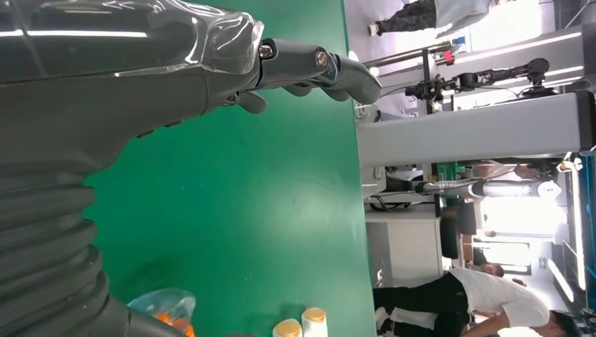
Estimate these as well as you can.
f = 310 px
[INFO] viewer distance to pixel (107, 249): 22.1 cm
